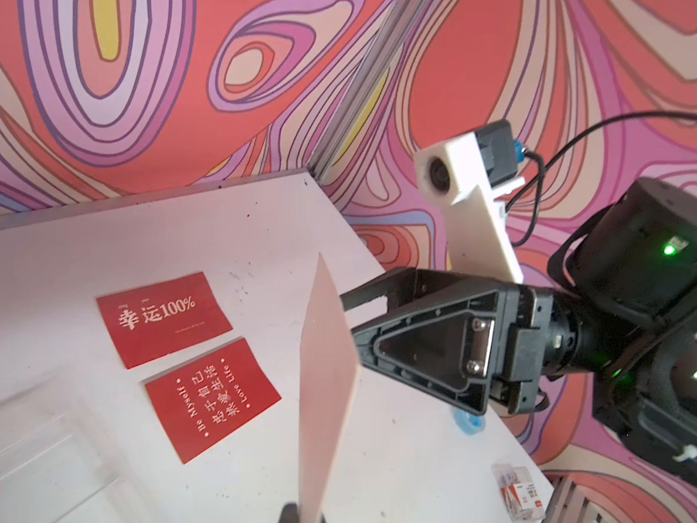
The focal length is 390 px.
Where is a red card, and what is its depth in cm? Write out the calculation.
Location: (208, 397)
Endpoints: (162, 425), (259, 367)
Size in pixels = sqrt((259 - 162)^2 + (425 - 367)^2) = 113 px
Actual size: about 13.8 cm
Depth = focal length * actual size / size in pixels = 390 * 13.8 / 113 = 47.6 cm
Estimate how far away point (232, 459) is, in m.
0.447
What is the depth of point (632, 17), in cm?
48.0
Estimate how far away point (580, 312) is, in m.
0.225
